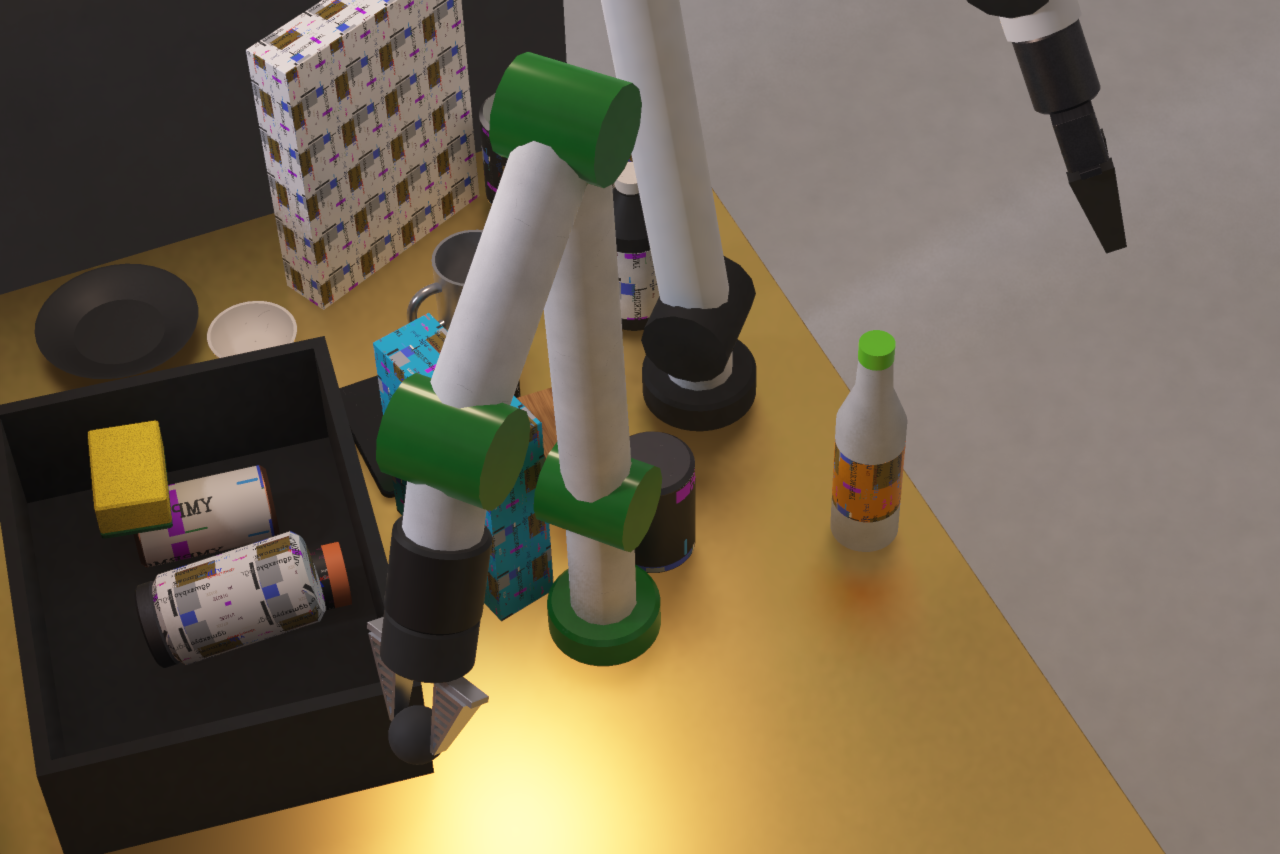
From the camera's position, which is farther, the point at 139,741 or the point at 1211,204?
the point at 1211,204

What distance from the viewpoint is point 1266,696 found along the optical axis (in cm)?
307.7

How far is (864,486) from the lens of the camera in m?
2.114

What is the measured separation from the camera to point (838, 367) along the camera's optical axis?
3472mm

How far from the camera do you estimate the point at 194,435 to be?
2230 mm

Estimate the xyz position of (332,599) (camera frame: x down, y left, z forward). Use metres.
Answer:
(0.147, 0.261, 2.112)

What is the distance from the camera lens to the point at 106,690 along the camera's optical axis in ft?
6.856

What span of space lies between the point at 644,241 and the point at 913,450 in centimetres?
115.8

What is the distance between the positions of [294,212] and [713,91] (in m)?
1.652

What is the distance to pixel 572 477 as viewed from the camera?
1.953 metres

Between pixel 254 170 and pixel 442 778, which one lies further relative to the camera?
pixel 254 170

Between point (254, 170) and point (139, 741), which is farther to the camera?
point (254, 170)

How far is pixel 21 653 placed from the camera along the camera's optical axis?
1.971 metres

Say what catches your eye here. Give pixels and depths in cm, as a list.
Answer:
- can (212, 517): 214.3 cm
- box (363, 134): 230.6 cm

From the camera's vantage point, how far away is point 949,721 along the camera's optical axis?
2054 mm

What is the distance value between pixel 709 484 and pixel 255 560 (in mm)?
448

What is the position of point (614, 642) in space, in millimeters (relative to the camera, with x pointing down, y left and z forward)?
(180, 21, 2075)

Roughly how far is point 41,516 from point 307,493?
0.237 metres
